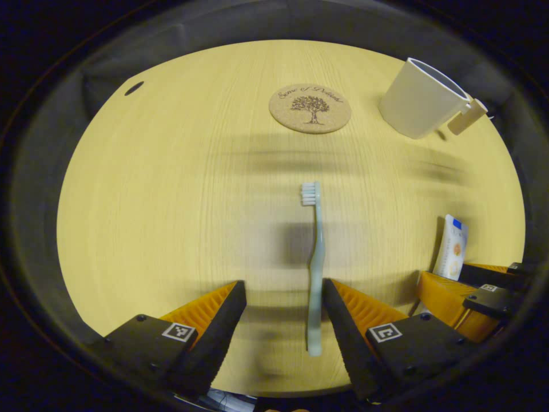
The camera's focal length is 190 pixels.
the pale wooden desktop located at (148,201) camera range: 0.144 m
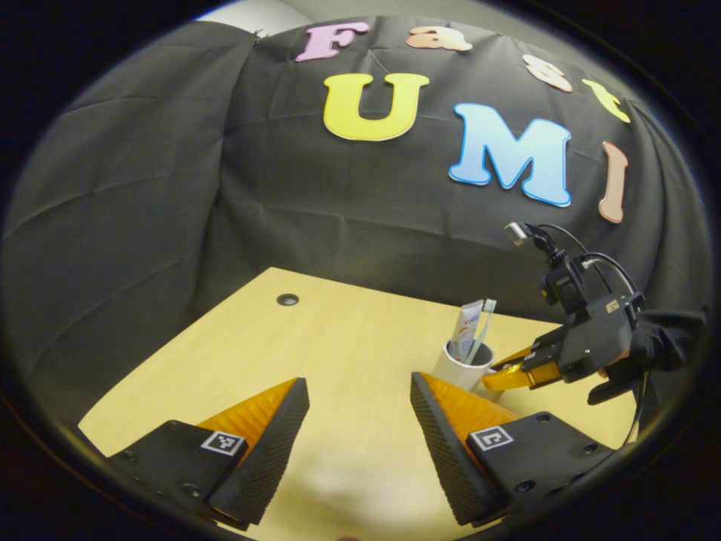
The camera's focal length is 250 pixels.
the cup located at (463,367) camera range: 0.310 m
